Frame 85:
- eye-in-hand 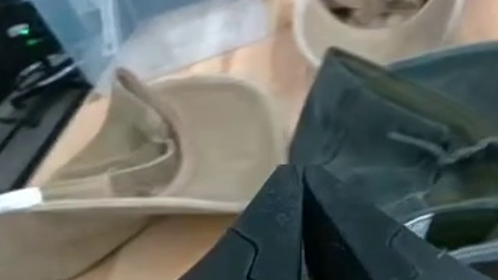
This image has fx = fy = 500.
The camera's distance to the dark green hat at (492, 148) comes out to 0.272 m.
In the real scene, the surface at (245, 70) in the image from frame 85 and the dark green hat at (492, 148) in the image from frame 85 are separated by 0.272 m, point to point.
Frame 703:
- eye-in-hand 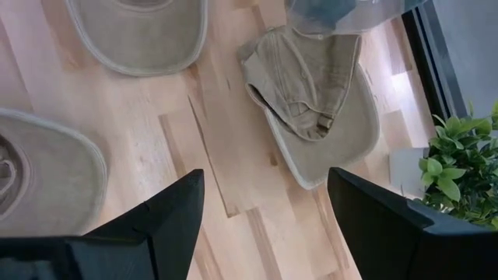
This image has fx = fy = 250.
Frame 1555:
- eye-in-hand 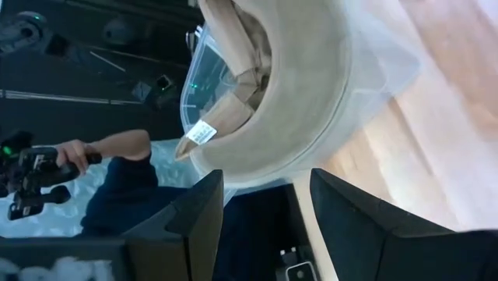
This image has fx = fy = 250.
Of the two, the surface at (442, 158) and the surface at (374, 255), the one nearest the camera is the surface at (374, 255).
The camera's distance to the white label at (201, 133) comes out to 0.250 m.
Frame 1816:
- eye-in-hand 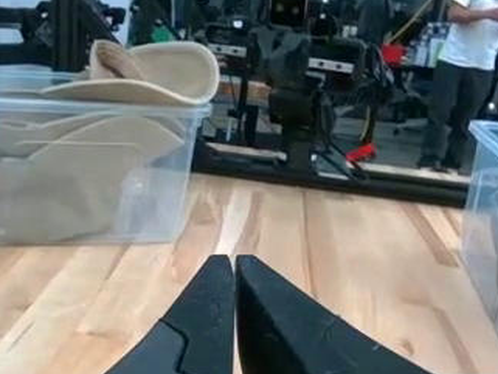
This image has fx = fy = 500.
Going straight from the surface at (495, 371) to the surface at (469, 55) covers 3.629 m.
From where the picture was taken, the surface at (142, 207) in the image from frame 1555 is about 0.866 m away.
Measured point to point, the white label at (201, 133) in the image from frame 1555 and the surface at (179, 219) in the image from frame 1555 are 0.190 m apart.
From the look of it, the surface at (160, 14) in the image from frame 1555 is 0.402 m from the camera.
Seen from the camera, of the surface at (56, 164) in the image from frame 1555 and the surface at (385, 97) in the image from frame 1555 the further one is the surface at (56, 164) in the image from frame 1555.
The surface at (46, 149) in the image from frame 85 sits 0.510 m from the camera.
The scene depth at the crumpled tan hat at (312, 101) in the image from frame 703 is 0.357 m.
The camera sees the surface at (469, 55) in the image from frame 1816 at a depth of 3.630 m.
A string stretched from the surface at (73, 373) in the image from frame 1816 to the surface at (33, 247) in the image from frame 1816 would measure 0.195 m.
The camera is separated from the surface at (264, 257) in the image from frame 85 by 0.067 m.
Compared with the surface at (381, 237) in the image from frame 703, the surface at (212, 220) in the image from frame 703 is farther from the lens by 0.262 m.
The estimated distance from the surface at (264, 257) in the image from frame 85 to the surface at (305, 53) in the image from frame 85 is 0.352 m.
